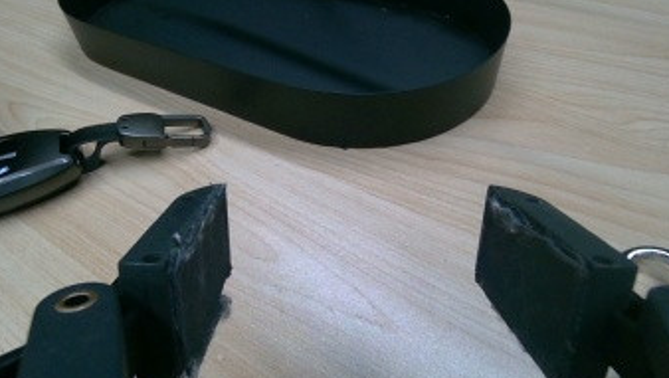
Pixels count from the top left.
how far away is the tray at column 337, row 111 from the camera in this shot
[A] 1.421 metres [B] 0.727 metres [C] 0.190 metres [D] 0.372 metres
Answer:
C
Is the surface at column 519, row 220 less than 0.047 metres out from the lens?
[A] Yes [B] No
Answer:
B
